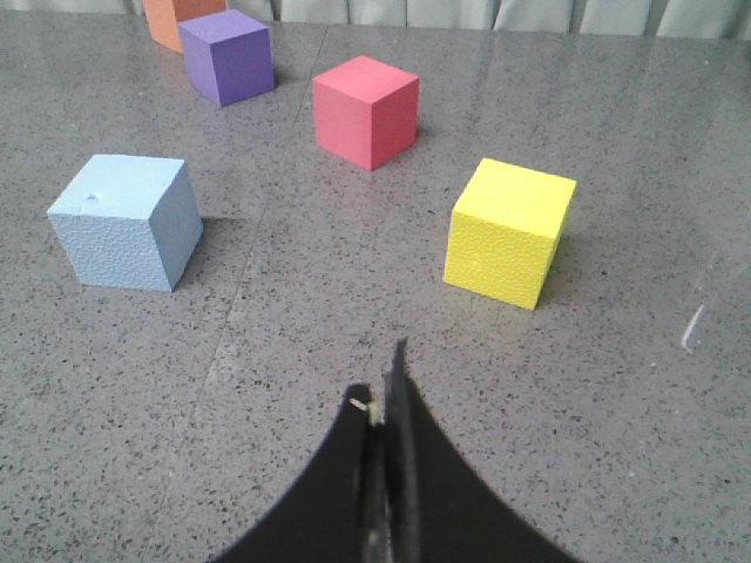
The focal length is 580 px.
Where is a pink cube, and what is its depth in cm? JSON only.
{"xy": [366, 99], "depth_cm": 43.1}
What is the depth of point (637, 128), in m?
0.52
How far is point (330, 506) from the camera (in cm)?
7.3
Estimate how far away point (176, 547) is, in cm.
25.4
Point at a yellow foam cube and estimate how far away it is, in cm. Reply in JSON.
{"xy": [509, 211], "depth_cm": 33.3}
